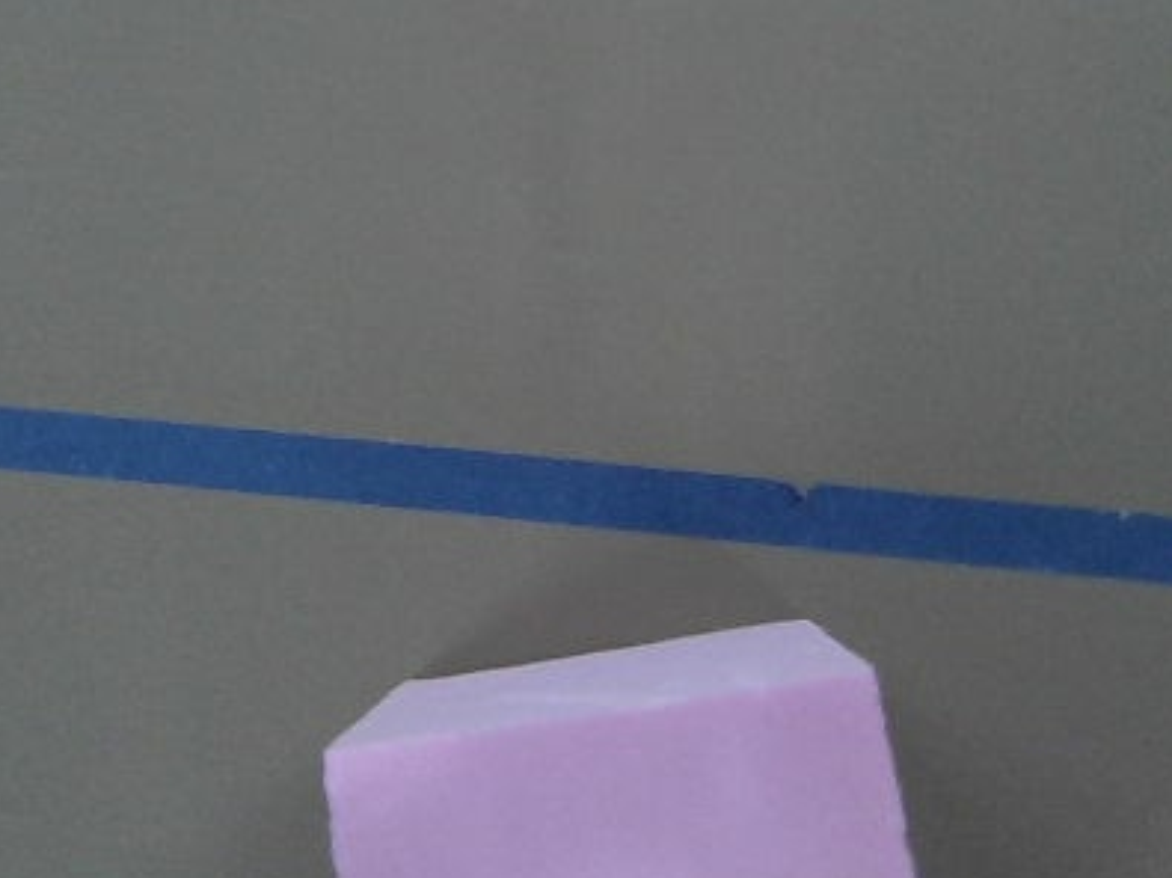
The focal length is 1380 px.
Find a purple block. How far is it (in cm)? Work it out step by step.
Position in the image: (692, 787)
Edge pixels: (327, 783), (894, 783)
Size in the image = 894 - 327 = 567 px
Physical size ≈ 6.2 cm
Depth = focal length · physical size / size in the image = 1380 · 6.2 / 567 = 15.1 cm
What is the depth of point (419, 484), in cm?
21.8
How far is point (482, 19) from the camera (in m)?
0.228
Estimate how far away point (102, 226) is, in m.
0.230
